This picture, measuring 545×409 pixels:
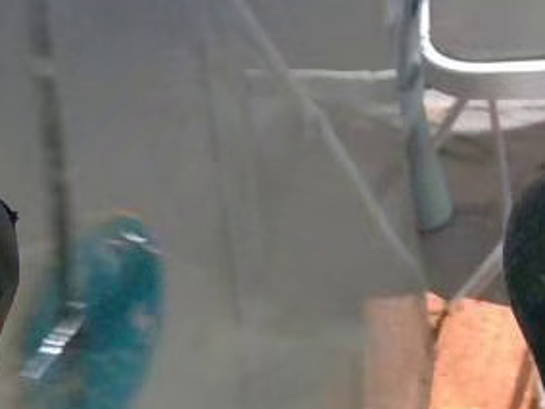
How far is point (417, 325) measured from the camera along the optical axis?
2.346 feet

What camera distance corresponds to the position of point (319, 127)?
1.420 ft

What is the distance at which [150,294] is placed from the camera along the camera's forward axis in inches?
9.80

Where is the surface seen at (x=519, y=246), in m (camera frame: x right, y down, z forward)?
(0.031, 0.005, 0.103)

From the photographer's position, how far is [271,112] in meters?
0.36

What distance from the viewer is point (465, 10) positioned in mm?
881

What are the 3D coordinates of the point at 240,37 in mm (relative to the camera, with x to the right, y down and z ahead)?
(-14, -70, 329)

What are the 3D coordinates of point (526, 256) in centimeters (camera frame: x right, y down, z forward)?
(3.1, 0.6, 10.0)

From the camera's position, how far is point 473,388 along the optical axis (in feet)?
2.52

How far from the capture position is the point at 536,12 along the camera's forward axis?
85.9 cm

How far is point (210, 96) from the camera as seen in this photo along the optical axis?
0.30 m

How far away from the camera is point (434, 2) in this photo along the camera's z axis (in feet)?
2.96

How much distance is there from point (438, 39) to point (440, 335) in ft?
1.02
